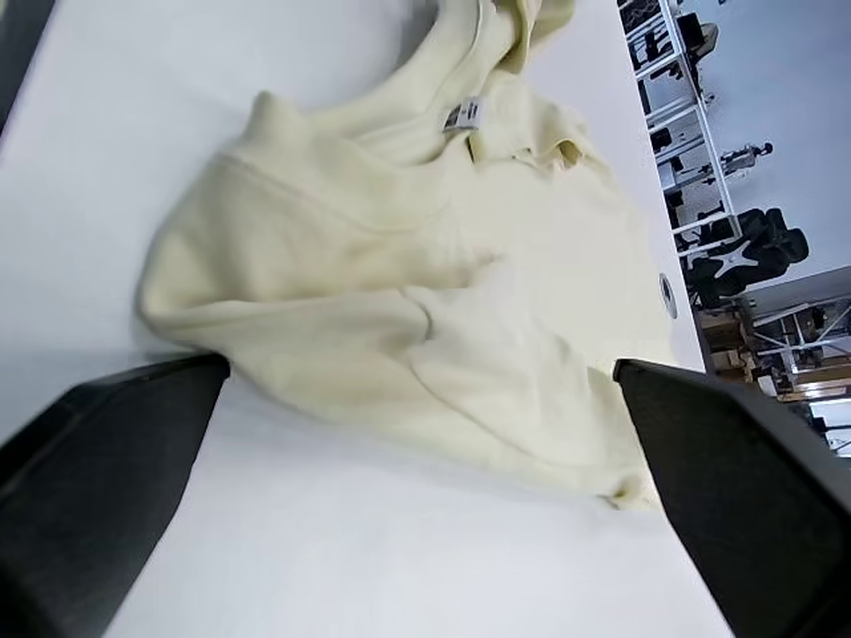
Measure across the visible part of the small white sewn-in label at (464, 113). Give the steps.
Actual size: about 1.5 cm
Edge pixels: (450, 114), (481, 112)
Size in the image = sqrt((481 - 450)^2 + (114 - 112)^2) = 31 px
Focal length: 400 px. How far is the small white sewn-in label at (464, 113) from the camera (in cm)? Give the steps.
Distance from the camera = focal length * actual size / size in the image = 400 * 1.5 / 31 = 19.4 cm
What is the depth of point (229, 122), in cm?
11.9
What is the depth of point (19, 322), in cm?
8.0
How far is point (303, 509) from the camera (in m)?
0.11
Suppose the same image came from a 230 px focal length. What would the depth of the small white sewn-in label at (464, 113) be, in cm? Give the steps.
Distance from the camera = focal length * actual size / size in the image = 230 * 1.5 / 31 = 11.1 cm
